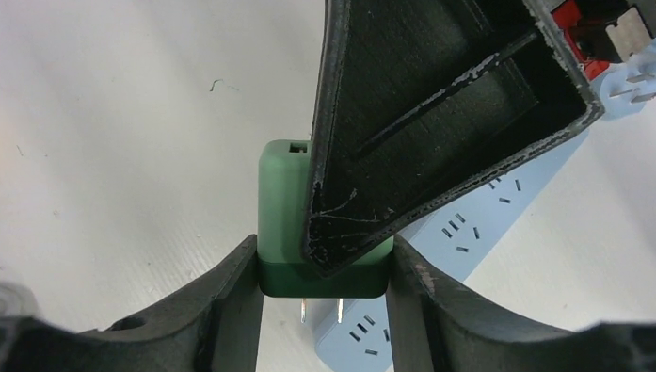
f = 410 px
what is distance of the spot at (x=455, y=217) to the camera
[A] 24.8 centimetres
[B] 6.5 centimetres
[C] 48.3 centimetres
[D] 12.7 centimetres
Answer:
A
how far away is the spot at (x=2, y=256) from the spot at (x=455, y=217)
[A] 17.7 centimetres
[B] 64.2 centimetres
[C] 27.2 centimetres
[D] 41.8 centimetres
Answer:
C
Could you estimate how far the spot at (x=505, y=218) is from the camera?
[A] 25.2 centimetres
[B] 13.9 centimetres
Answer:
A
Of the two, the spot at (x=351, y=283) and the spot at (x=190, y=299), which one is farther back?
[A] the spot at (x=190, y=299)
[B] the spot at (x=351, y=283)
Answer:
B
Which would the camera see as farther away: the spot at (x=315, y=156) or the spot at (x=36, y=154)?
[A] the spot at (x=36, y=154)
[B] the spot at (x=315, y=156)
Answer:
A
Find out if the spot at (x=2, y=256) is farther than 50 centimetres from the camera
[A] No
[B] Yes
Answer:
A
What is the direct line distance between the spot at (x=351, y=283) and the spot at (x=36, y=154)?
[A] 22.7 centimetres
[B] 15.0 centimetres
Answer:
A
